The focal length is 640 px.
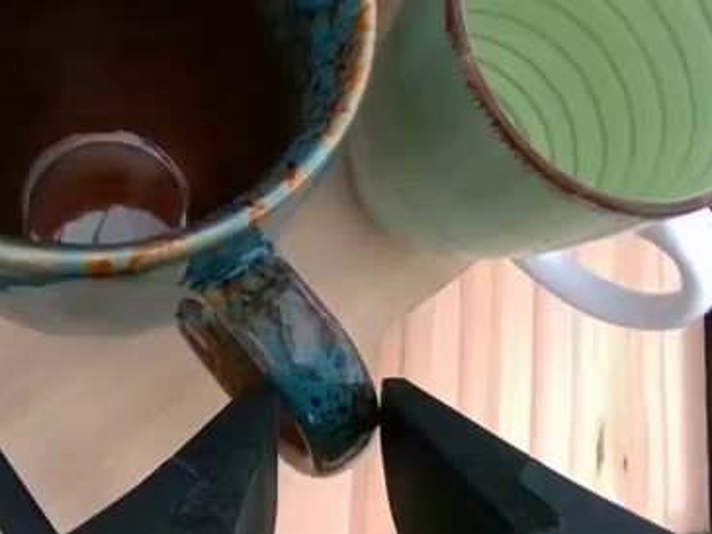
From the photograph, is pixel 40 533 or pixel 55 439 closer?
pixel 40 533

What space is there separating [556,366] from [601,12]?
0.909 feet

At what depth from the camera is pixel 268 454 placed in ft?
0.26

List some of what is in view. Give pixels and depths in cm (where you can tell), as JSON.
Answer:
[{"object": "dark mug", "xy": [65, 114]}, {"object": "green mug", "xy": [593, 75], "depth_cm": 19.7}]

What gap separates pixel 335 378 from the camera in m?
0.10

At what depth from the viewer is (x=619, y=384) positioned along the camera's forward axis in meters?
0.44

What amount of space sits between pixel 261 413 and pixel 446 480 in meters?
0.03

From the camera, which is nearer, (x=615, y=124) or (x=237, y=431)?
(x=237, y=431)

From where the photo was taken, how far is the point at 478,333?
410 millimetres

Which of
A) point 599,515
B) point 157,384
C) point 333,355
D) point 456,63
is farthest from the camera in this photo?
point 157,384

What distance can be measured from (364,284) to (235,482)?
171 mm

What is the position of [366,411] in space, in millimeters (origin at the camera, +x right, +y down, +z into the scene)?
(1, 24, 103)

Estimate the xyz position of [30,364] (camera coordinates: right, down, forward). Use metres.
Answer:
(-0.102, 0.031, 0.186)

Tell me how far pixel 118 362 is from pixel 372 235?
0.336 feet

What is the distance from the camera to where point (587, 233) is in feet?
0.52

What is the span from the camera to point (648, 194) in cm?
16.7

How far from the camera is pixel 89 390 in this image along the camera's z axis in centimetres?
19.2

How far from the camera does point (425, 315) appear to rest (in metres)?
0.40
